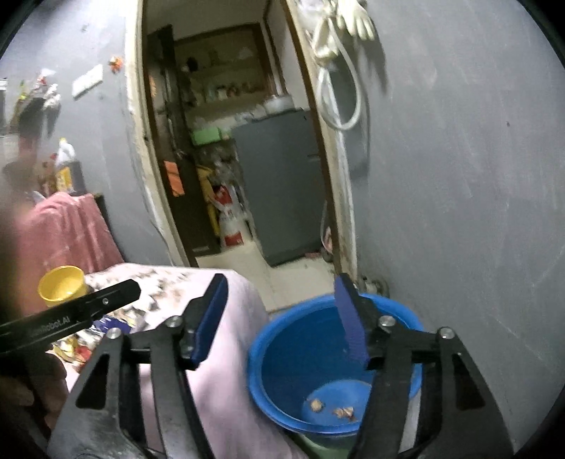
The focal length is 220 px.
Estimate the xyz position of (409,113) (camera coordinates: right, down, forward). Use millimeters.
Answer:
(377, -320, 480)

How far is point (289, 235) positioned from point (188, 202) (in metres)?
0.813

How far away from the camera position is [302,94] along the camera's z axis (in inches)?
51.62

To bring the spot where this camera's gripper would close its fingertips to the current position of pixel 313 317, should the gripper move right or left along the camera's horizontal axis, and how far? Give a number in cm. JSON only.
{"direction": "right", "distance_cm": 6.6}

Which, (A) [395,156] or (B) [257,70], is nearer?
(A) [395,156]

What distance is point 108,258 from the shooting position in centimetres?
59.7

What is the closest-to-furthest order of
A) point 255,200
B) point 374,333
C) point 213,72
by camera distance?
1. point 374,333
2. point 255,200
3. point 213,72

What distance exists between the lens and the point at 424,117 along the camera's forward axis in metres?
0.432

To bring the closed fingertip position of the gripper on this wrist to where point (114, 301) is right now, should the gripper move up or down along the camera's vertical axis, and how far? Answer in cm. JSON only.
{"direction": "down", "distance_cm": 2.2}

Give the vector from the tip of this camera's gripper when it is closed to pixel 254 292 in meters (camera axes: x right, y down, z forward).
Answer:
(-0.053, 0.107, 0.309)

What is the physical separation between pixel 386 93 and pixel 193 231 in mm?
1538

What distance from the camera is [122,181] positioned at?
66.5cm

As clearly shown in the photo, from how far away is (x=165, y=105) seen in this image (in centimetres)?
128.4

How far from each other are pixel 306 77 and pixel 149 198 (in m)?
0.803

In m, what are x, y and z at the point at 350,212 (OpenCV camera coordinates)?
(0.299, -0.052, 0.871)

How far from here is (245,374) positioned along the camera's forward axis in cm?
24.2

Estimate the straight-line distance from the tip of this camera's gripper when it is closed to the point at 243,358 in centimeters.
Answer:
20.5

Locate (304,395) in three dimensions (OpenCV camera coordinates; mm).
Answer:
(61, 405, 393)

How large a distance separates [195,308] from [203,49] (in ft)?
7.843

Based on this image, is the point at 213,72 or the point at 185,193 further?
the point at 213,72

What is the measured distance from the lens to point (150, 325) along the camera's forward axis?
0.924 ft

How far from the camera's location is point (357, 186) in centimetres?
83.8

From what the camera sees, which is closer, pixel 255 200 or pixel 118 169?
pixel 118 169

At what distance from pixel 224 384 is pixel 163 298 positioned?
20.2cm

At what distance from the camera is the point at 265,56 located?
1600 mm

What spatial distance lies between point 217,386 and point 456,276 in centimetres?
62.8

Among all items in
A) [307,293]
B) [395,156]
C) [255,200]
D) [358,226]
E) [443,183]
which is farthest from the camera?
[255,200]
